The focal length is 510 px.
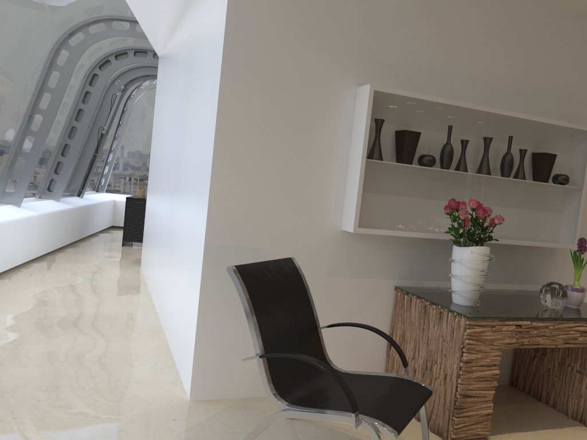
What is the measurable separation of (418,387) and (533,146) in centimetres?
205

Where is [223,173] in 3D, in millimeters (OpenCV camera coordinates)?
(-418, -278, 3025)

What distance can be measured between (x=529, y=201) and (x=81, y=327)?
366cm

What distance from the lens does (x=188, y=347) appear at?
10.7ft

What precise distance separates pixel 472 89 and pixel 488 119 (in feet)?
0.92

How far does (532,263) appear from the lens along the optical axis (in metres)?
3.94

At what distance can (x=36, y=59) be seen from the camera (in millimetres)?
6065

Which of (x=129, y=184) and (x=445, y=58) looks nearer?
(x=445, y=58)

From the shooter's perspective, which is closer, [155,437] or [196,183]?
[155,437]

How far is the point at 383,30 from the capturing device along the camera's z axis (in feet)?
10.8

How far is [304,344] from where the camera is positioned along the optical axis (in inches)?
106

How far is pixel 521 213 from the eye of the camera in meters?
3.64

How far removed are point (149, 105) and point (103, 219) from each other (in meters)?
2.65

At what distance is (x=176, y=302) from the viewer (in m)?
3.86

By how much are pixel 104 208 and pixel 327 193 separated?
317 inches

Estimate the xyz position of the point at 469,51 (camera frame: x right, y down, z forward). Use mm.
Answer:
(1224, -1172, 3541)

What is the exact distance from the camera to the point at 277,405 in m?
2.30

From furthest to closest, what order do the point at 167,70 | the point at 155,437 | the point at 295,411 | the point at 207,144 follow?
the point at 167,70, the point at 207,144, the point at 155,437, the point at 295,411

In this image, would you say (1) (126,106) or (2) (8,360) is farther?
(1) (126,106)

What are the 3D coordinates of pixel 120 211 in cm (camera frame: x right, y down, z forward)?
(-379, -19, 1114)

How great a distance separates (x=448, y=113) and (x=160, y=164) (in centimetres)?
339

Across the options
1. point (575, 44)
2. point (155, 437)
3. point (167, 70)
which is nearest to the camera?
point (155, 437)

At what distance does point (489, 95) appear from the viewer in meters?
3.64
